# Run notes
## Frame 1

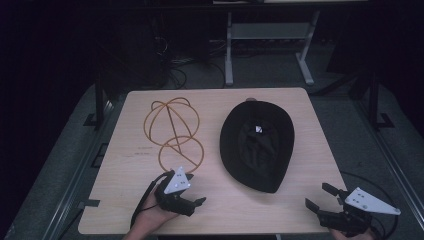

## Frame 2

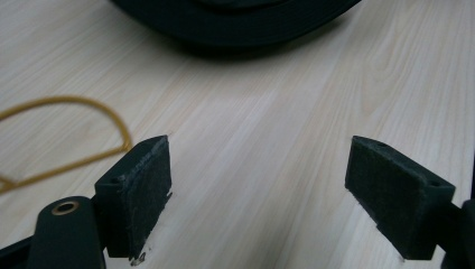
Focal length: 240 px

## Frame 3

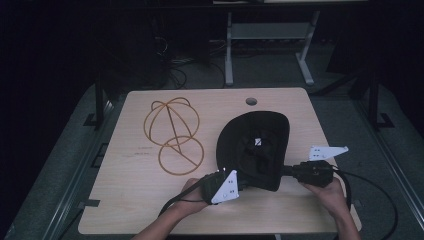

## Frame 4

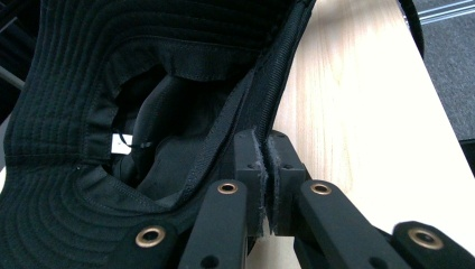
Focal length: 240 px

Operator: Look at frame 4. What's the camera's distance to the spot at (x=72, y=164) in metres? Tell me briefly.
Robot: Somewhere near 0.262 m.
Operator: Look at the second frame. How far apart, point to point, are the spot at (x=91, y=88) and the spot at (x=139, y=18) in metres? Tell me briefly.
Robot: That's roughly 0.082 m.
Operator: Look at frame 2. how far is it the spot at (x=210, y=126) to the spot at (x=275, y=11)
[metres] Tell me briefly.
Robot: Roughly 0.121 m in a straight line.
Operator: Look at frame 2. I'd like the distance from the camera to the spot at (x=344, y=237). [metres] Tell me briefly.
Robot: Its depth is about 0.138 m.
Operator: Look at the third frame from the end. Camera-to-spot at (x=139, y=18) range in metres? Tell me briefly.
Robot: Its depth is about 0.185 m.
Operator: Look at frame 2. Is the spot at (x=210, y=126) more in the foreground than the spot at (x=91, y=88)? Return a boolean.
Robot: true
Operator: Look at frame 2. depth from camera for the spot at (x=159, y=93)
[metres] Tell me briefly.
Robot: Close to 0.210 m.
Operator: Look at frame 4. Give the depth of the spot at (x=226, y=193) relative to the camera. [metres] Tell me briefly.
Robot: Roughly 0.072 m.
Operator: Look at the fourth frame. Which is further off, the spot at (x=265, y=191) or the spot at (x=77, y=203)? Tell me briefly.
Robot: It would be the spot at (x=77, y=203).
